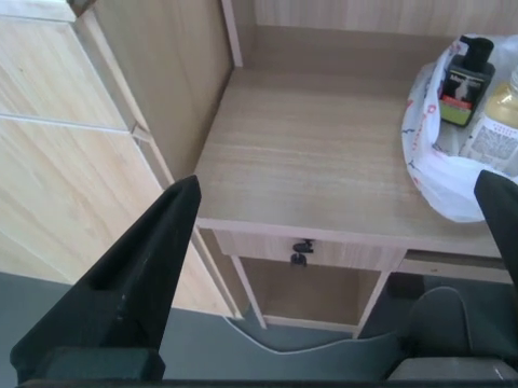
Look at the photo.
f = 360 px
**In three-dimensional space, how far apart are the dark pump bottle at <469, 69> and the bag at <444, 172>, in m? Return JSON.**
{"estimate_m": 0.186}

